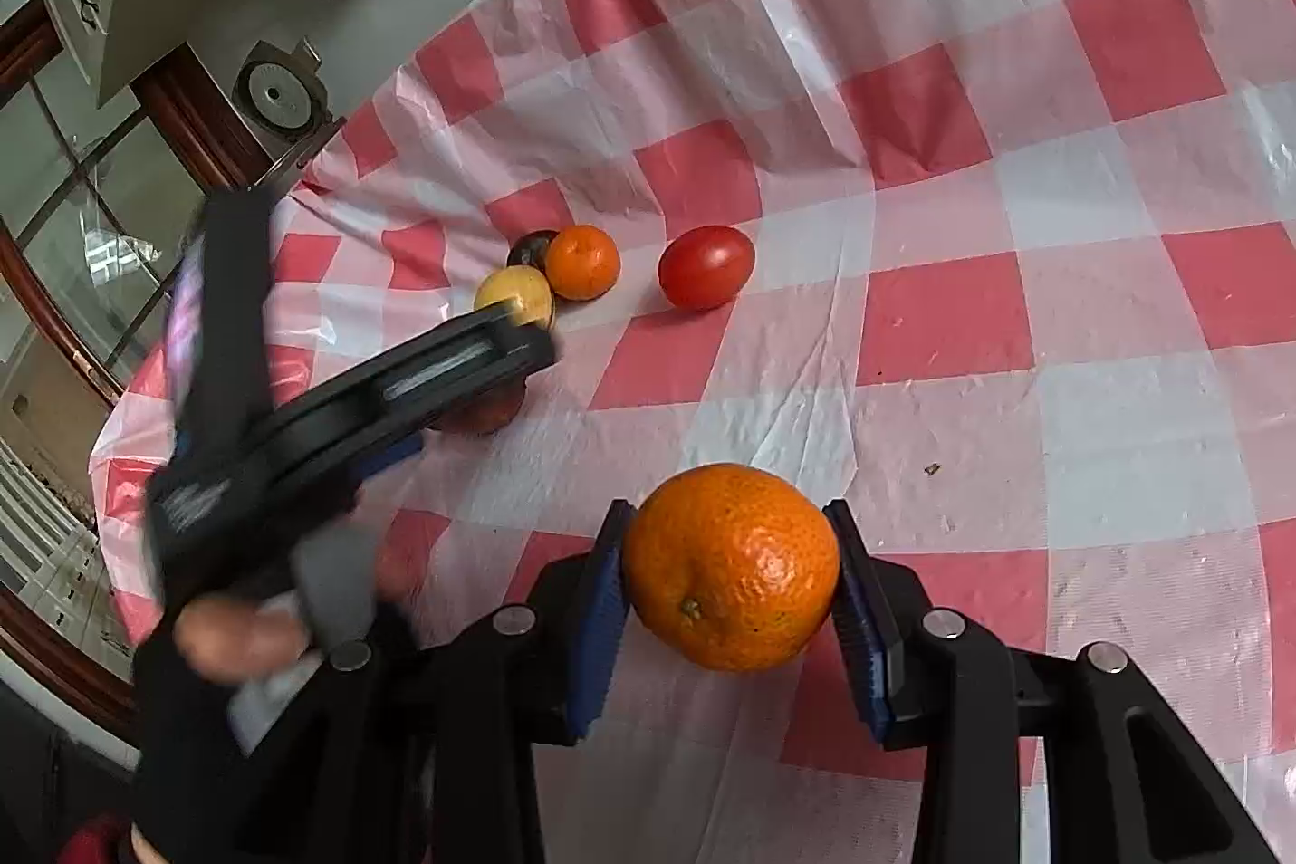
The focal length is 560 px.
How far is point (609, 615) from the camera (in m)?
0.09
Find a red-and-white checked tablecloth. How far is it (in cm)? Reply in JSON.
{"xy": [1133, 323], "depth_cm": 13.2}
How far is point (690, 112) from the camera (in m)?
0.24
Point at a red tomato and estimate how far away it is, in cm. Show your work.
Position in the image: (707, 266)
Edges: (663, 292), (752, 243)
Span in the image = √((752 - 663)² + (292 - 243)²) = 102 px
Physical span ≈ 4.1 cm
Distance from the camera = focal length × physical span / span in the image = 560 × 4.1 / 102 = 22.5 cm
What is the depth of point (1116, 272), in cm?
14.7
